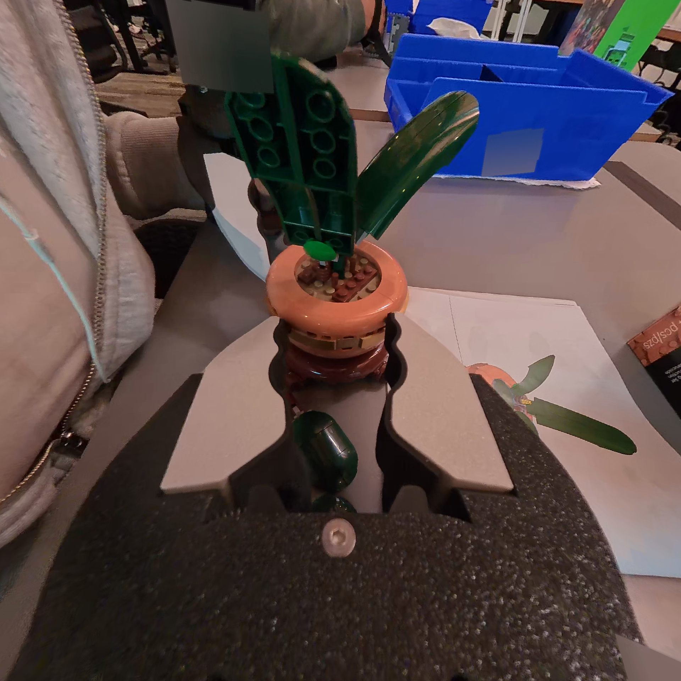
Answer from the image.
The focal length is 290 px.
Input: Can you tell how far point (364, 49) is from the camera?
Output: 82.4cm
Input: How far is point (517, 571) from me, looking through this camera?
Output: 4.6cm
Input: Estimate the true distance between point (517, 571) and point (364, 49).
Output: 117.3cm
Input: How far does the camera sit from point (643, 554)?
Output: 14.6cm
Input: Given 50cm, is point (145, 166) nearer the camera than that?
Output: yes
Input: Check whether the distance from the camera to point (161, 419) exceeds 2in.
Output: yes
